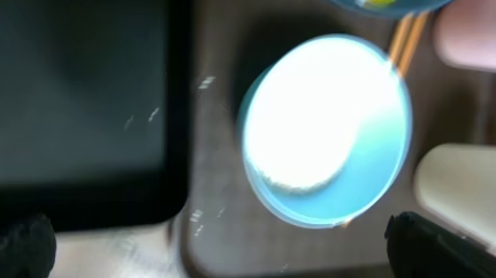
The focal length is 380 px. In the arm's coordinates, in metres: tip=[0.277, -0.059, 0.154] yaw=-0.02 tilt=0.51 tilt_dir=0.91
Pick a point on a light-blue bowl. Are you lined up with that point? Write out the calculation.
Light-blue bowl: at (327, 207)
Where the gripper would land: (139, 139)
Offset right in the picture ≈ 0.121 m
Offset up in the picture ≈ -0.046 m
Picture right, in the arm's axes = (cos(yaw), sin(yaw)) = (cos(-0.02), sin(-0.02)) = (1.000, -0.020)
Picture up, in the arm's axes = (-sin(yaw), cos(yaw)) = (0.020, 1.000)
Move = offset right × picture right + offset up × picture up = 0.121 × (1.000, -0.020) + (-0.046) × (0.020, 1.000) = (0.120, -0.048) m
Goal = tip + move = (0.277, -0.059) + (0.120, -0.048) = (0.397, -0.107) m
Length of the move = √(0.120² + (-0.048)²) = 0.129 m
Lined up (within 0.02 m)? 0.129 ≥ 0.02, so no
